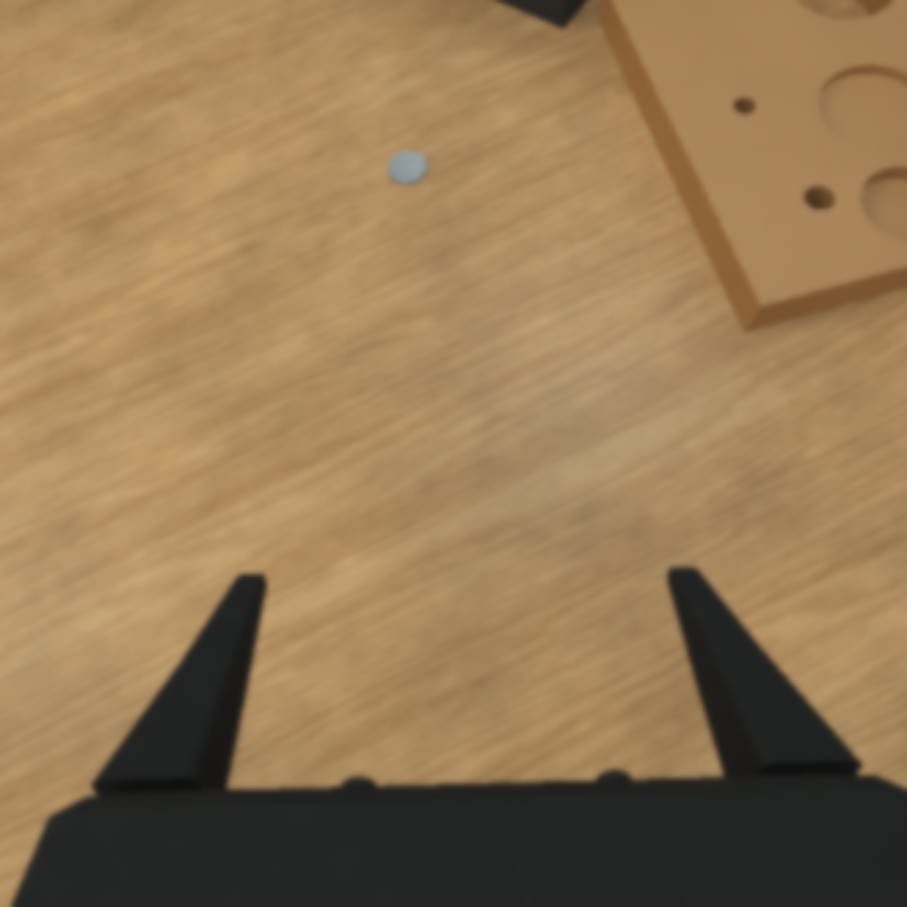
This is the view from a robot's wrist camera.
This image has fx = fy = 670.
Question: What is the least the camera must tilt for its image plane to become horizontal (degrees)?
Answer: 18

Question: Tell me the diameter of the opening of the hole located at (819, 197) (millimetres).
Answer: 14

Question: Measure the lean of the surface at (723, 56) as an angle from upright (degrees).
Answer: 90

